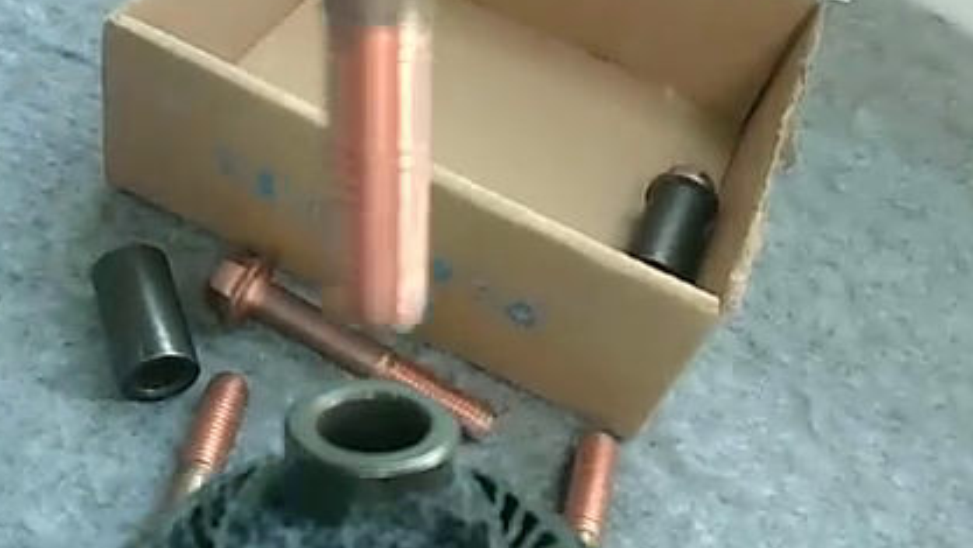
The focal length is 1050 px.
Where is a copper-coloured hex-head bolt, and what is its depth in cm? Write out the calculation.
Pixel: (243, 292)
Edges: (213, 275), (486, 403)
Size in pixels = sqrt((486 - 213)**2 + (403 - 275)**2) = 302 px
Physical size ~ 7.2 cm
Distance = focal length * physical size / size in pixels = 1050 * 7.2 / 302 = 25.0 cm
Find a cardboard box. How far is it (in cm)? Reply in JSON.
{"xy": [612, 52], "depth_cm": 35.8}
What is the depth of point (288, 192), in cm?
25.0
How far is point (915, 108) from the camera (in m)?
0.389
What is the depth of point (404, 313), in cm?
9.9
